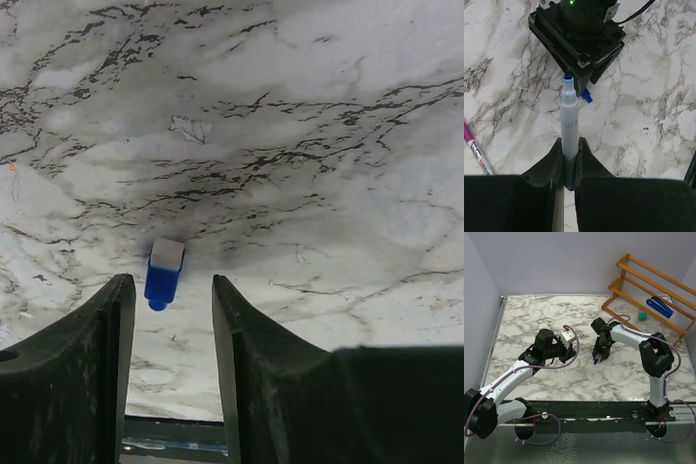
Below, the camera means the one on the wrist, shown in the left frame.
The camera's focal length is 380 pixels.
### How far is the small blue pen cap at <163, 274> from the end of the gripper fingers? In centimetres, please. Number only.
0.5

